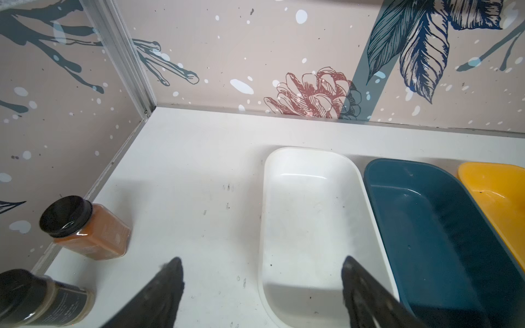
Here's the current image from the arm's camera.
- fingertip-to-white bin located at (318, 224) distance (metres): 0.25
- remaining TCP advance to the orange-filled jar located at (86, 229) (metres): 0.10
- Wrist-cam up/down from the gripper's centerline toward the dark-labelled jar located at (44, 302): down
- the orange-filled jar located at (86, 229) left or right of hand: left
- estimated depth of the dark-labelled jar located at (44, 302) (metres): 0.18
